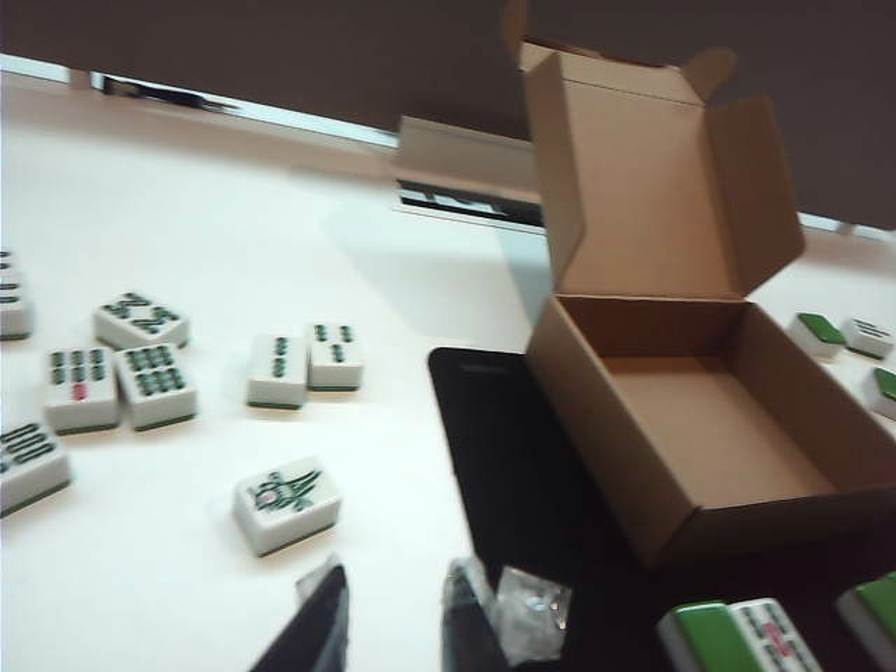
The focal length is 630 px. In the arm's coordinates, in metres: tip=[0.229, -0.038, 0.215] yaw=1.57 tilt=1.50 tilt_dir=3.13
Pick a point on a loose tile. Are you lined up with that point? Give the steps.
Loose tile: at (284, 503)
Spot straight below the gripper: below the picture
Offset right in the picture ≈ -0.041 m
Offset up in the picture ≈ 0.155 m
Picture right, in the arm's axes = (cos(yaw), sin(yaw)) = (cos(1.57), sin(1.57)) = (0.001, 1.000)
Picture up, in the arm's axes = (-sin(yaw), cos(yaw)) = (-1.000, 0.001)
Move = offset right * picture right + offset up * picture up = -0.041 * (0.001, 1.000) + 0.155 * (-1.000, 0.001) = (-0.155, -0.041) m
Target = tip + move = (0.229, -0.038) + (-0.155, -0.041) = (0.074, -0.079) m
Distance to move = sqrt((-0.155)^2 + (-0.041)^2) = 0.160 m
Lined up (within 0.02 m)? 0.160 >= 0.02, so no
